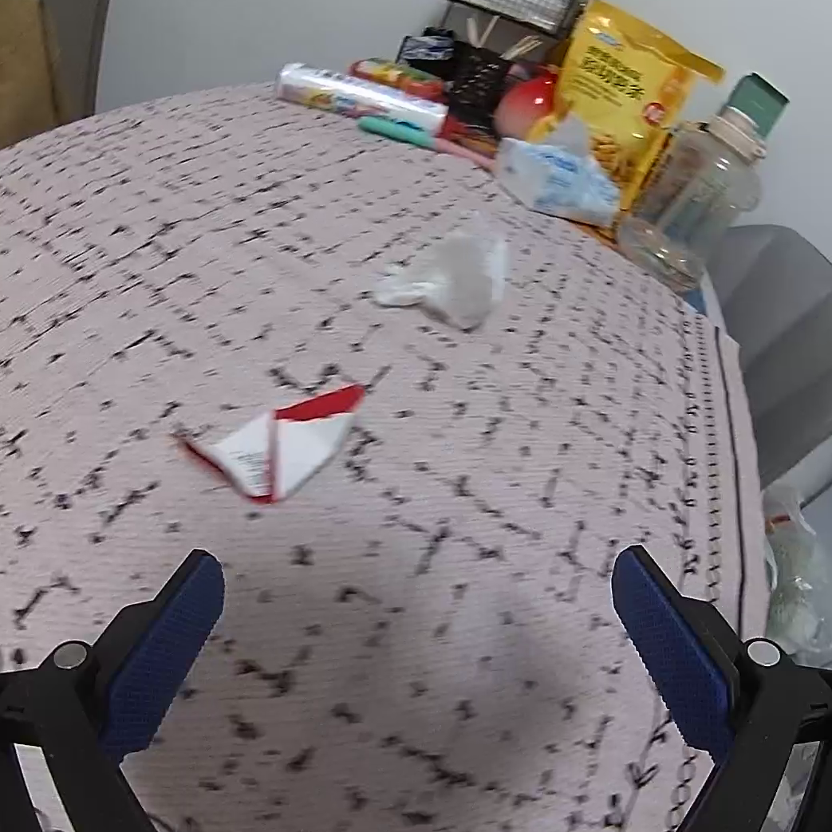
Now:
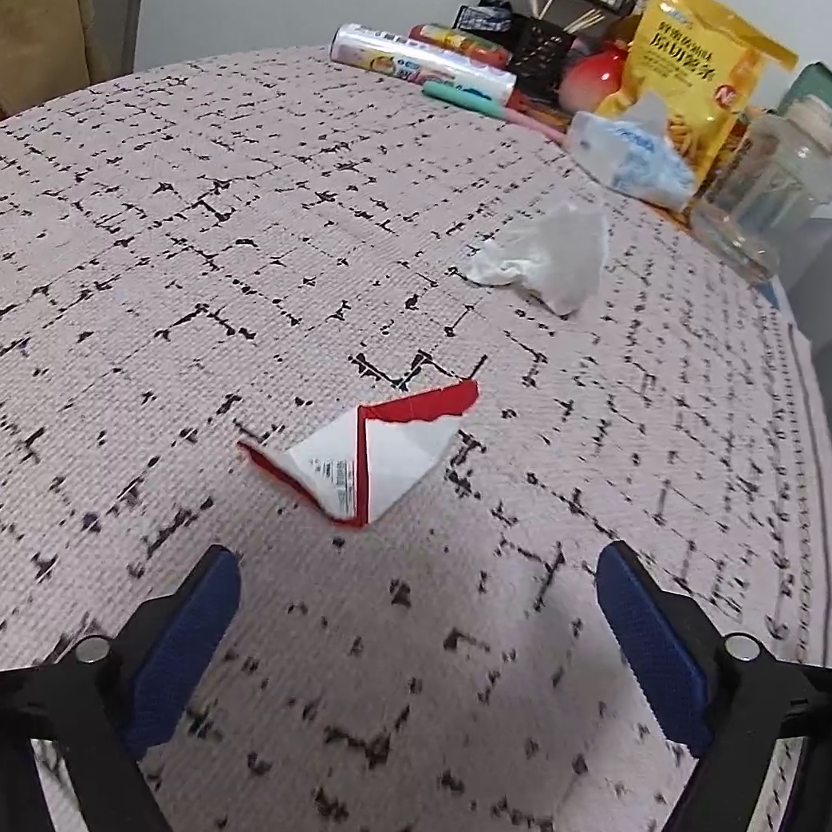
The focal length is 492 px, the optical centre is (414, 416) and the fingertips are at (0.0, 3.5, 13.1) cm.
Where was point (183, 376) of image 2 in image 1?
[135, 388]
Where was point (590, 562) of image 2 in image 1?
[475, 538]
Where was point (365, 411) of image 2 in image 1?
[276, 413]
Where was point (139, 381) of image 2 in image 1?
[100, 393]
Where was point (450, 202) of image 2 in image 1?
[370, 233]
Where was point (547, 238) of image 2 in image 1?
[445, 263]
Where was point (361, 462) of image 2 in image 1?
[272, 453]
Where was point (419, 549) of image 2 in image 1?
[320, 521]
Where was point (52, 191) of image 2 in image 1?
[25, 232]
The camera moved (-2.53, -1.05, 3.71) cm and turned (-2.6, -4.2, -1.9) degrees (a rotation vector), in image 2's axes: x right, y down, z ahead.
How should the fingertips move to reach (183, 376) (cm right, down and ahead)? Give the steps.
Same point in image 1: (135, 388)
Lens distortion: too large to triangulate
Depth by eye ≈ 15.7 cm
Right of the camera ≈ -8.0 cm
Down from the camera ≈ -1.4 cm
From the fingertips = (right, down, depth) − fingertips = (-8.0, -1.4, 15.7) − (0.0, 3.5, 13.1) = (-8.0, -4.9, 2.6) cm
Between the fingers? no
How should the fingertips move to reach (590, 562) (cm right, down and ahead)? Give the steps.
Same point in image 1: (475, 538)
Lens distortion: too large to triangulate
Depth by eye ≈ 16.5 cm
Right of the camera ≈ 6.4 cm
Down from the camera ≈ 5.3 cm
From the fingertips = (right, down, depth) − fingertips = (6.4, 5.3, 16.5) − (0.0, 3.5, 13.1) = (6.4, 1.8, 3.4) cm
Between the fingers? no
